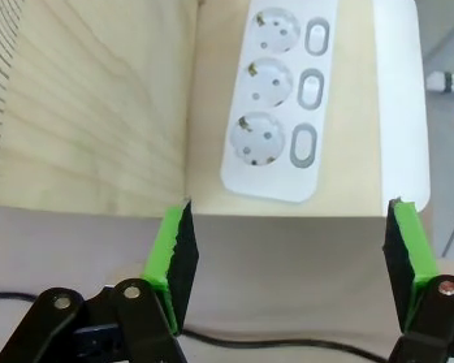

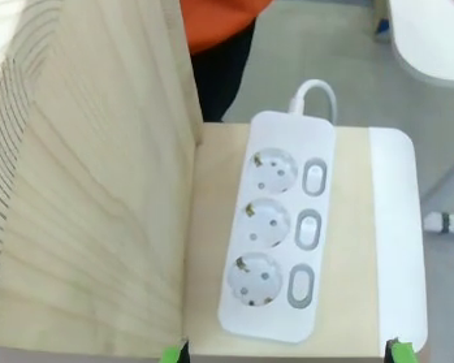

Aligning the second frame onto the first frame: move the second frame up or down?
up

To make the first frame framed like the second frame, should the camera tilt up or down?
up

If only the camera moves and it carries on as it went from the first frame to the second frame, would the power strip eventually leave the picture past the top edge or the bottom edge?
the bottom edge

